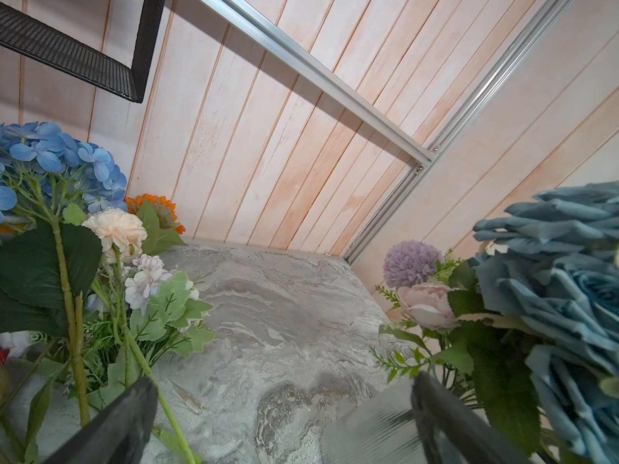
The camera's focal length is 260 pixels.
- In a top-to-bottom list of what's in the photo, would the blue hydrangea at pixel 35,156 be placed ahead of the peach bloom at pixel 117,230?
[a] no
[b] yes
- [b]
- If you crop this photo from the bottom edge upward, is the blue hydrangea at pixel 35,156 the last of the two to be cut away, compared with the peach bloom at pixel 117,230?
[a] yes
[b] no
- [a]
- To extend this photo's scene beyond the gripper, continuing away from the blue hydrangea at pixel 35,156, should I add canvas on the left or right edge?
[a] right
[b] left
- [a]
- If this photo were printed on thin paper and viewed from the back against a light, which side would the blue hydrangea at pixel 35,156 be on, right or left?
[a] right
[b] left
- [a]
